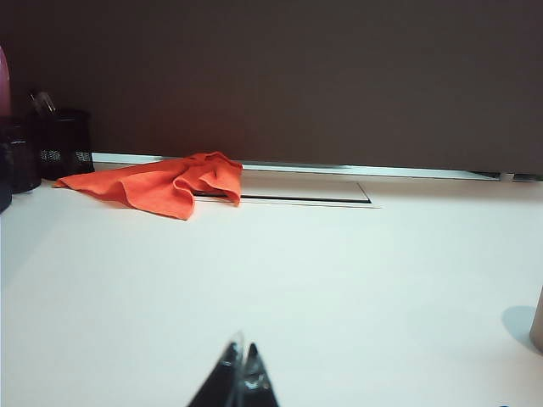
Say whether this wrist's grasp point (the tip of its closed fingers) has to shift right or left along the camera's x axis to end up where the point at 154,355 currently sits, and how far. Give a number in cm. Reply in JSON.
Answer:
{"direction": "left", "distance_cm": 9.0}

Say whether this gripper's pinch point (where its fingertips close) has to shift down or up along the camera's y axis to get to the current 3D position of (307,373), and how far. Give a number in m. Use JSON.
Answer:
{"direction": "down", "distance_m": 0.096}

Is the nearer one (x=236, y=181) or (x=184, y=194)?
(x=184, y=194)

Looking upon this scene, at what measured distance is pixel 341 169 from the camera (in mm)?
767

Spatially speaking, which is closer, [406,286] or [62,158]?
[406,286]

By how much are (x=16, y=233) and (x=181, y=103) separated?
319 mm

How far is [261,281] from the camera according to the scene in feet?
1.349

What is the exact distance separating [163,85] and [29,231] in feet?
1.005

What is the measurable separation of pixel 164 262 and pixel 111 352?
0.132 metres

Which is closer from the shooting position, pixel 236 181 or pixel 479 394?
pixel 479 394

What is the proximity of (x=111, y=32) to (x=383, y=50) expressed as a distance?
43.3cm

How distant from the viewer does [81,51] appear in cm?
61.2

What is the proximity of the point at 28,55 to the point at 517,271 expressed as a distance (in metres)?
0.768

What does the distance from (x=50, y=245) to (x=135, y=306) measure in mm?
161

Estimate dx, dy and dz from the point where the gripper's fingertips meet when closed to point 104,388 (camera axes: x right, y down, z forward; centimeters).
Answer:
(-11.7, 9.6, 18.6)

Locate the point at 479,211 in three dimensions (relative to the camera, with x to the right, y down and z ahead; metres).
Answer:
(0.324, 0.011, 0.625)

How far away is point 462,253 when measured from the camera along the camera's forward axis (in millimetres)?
498

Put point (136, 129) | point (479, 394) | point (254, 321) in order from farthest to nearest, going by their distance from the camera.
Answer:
point (136, 129) → point (254, 321) → point (479, 394)

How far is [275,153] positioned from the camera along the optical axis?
707 millimetres

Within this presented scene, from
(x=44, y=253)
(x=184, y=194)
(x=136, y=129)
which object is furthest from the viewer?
(x=136, y=129)

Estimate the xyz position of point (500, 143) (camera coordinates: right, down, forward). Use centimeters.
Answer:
(41.4, -11.4, 72.5)

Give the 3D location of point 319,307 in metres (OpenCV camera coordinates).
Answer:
(0.040, 0.102, 0.381)

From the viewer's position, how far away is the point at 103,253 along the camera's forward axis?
1.443 feet

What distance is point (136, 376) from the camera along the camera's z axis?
293 millimetres

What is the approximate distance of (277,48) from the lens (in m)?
0.625

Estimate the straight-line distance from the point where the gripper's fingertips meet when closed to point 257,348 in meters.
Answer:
0.246

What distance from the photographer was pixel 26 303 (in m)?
0.357
